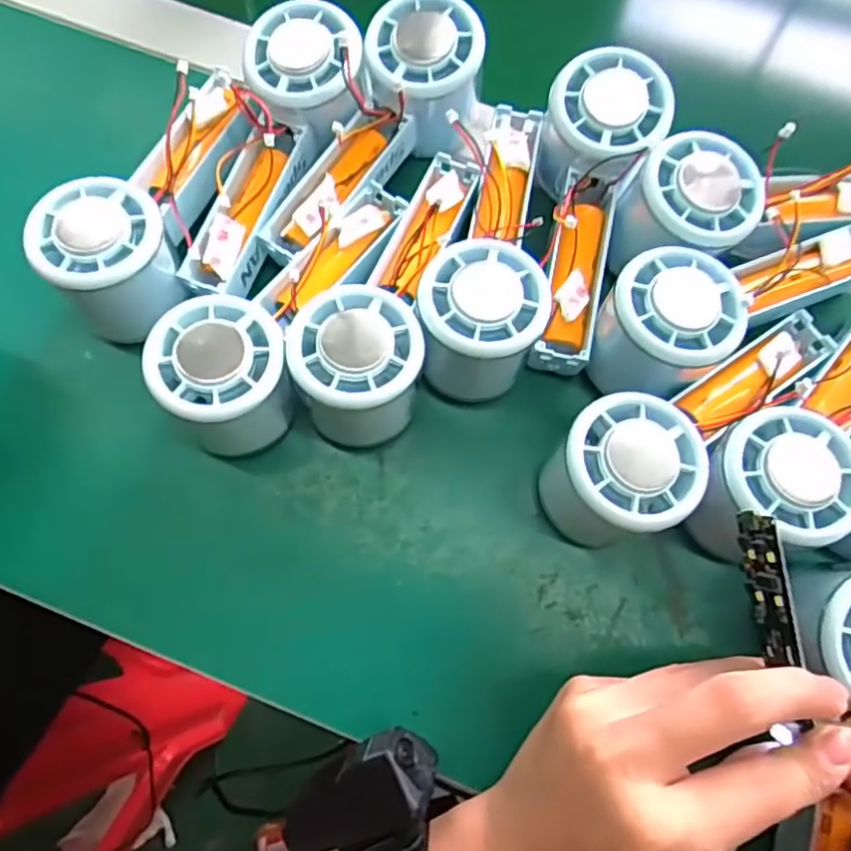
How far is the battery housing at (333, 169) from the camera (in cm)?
32.6
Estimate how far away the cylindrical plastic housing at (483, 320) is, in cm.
30.8
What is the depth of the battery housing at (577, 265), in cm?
32.1
